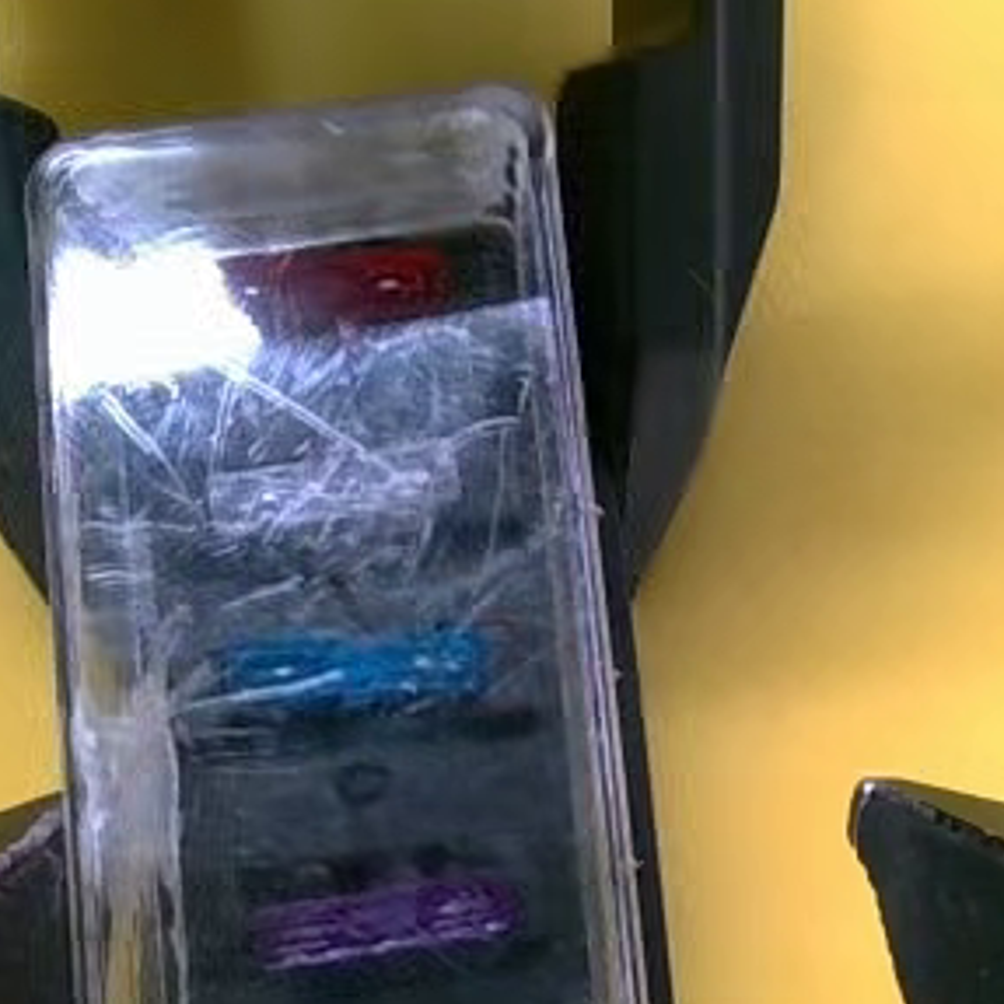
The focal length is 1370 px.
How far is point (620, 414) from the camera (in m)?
0.11
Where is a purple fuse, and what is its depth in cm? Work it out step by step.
Pixel: (435, 911)
Edge pixels: (253, 941), (519, 902)
Size in the image = √((519 - 253)² + (941 - 902)²) = 269 px
True size ≈ 2.0 cm
Distance from the camera = focal length · true size / size in the image = 1370 · 2.0 / 269 = 10.2 cm
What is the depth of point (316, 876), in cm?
10.4
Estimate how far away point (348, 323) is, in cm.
10.4
